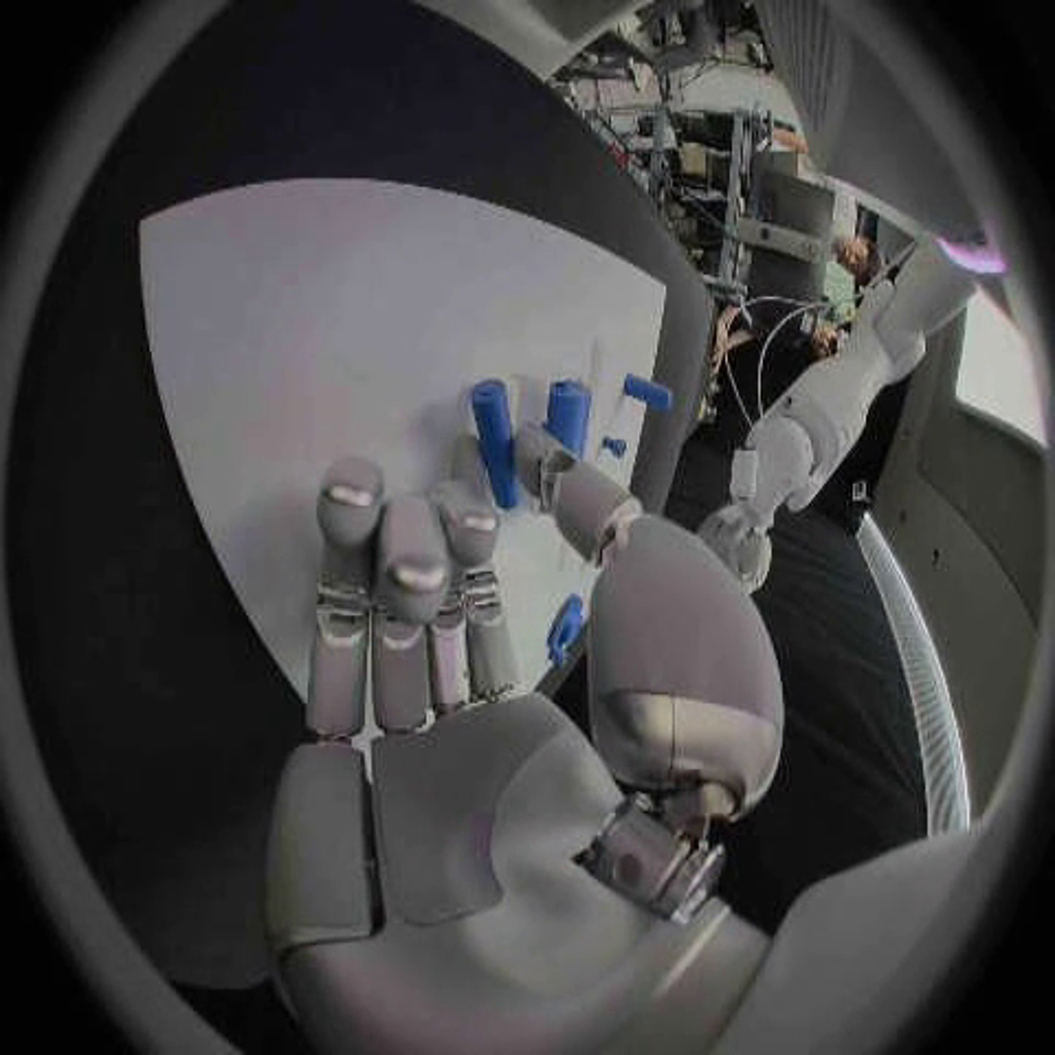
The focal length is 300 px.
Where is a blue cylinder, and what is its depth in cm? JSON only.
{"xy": [489, 396], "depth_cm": 11.3}
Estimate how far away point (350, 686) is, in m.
0.076
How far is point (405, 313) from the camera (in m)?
0.091
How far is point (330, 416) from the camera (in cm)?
8.5
